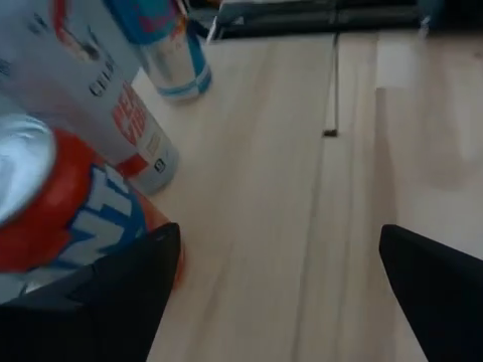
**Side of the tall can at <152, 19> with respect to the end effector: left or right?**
left

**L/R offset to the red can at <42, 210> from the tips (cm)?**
left: 8.7 cm

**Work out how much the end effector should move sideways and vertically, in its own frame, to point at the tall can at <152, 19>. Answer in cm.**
left: 8.2 cm, up: 8.7 cm

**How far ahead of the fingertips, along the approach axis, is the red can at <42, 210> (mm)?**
11 mm

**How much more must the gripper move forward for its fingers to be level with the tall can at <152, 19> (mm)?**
156 mm

